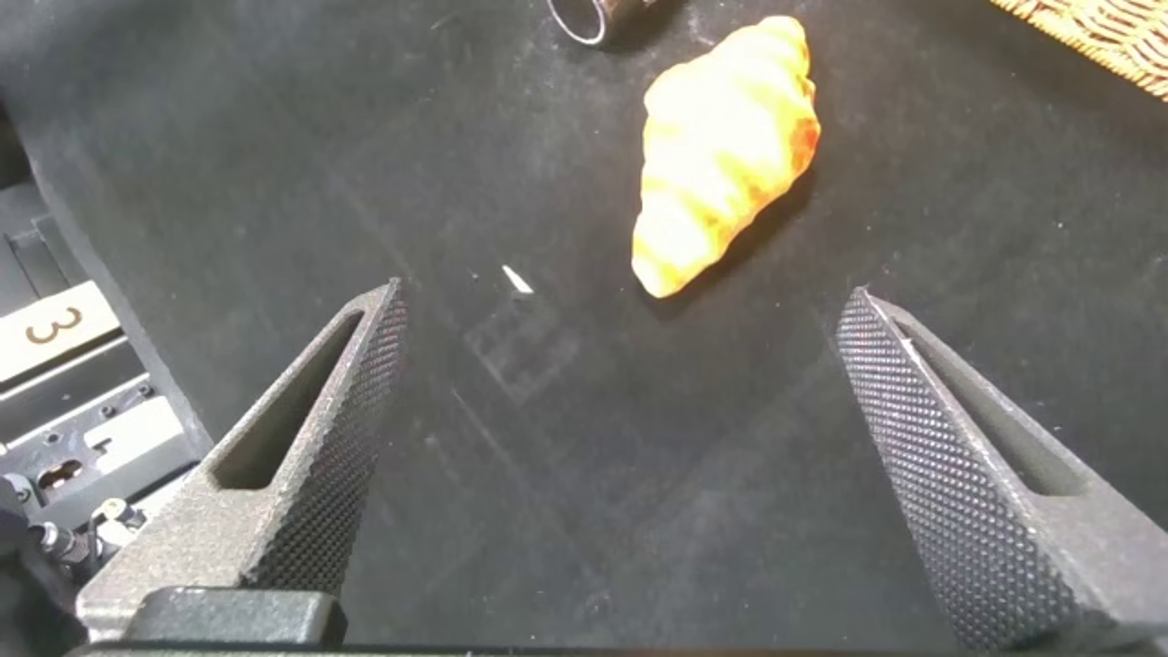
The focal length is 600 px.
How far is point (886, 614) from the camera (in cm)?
24.4
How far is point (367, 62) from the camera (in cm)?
37.8
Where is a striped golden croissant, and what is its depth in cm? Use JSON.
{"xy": [732, 128], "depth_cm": 26.4}
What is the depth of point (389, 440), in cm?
31.5
